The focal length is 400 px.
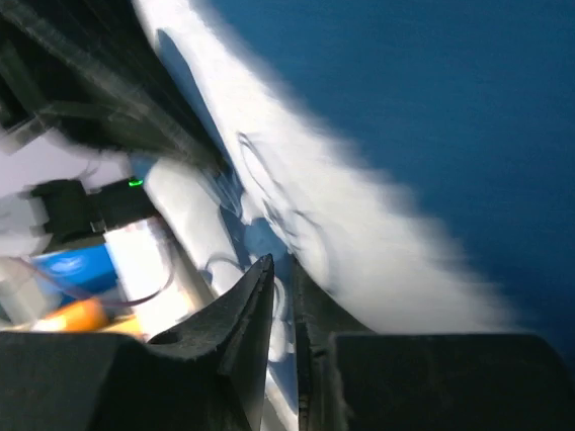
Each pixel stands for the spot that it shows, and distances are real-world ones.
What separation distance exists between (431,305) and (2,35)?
6.76 inches

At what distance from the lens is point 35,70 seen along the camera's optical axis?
15.7 centimetres

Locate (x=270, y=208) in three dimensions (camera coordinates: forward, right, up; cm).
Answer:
(13.3, -0.6, 0.2)

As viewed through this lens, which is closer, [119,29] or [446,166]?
[446,166]

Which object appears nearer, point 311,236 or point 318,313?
point 318,313

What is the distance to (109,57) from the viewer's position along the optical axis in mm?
146

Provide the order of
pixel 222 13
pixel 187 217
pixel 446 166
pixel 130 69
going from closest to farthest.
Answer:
1. pixel 446 166
2. pixel 222 13
3. pixel 130 69
4. pixel 187 217

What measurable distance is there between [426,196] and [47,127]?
16.5 centimetres

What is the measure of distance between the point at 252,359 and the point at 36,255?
474mm

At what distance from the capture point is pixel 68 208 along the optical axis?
0.482 meters

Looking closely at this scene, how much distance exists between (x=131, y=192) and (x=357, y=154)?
48.7 centimetres

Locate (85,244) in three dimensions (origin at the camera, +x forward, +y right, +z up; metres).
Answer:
(0.499, -0.252, -0.036)

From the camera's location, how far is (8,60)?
0.151m

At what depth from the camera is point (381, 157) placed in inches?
3.38

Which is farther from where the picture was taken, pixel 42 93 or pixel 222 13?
pixel 42 93

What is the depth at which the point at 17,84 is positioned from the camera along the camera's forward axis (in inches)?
6.23

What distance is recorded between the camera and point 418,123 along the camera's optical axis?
76 millimetres

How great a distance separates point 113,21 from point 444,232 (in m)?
0.140

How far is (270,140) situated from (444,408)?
0.089 m

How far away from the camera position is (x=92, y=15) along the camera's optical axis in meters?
0.145

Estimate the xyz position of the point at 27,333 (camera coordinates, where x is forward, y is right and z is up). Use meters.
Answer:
(0.035, -0.023, -0.010)

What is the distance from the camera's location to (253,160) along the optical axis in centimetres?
12.3

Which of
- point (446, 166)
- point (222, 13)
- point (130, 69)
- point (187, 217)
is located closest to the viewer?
point (446, 166)
